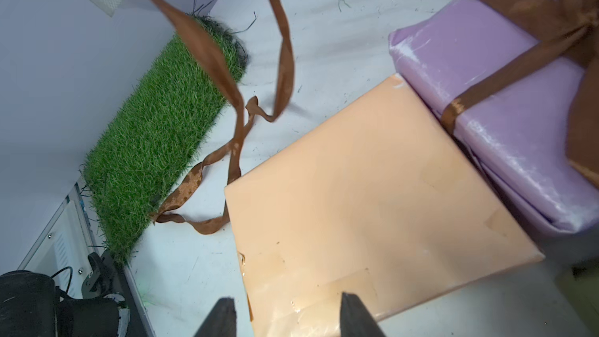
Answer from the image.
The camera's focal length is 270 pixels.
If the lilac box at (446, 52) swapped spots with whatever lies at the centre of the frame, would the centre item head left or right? right
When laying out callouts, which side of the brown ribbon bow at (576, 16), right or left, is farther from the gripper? right
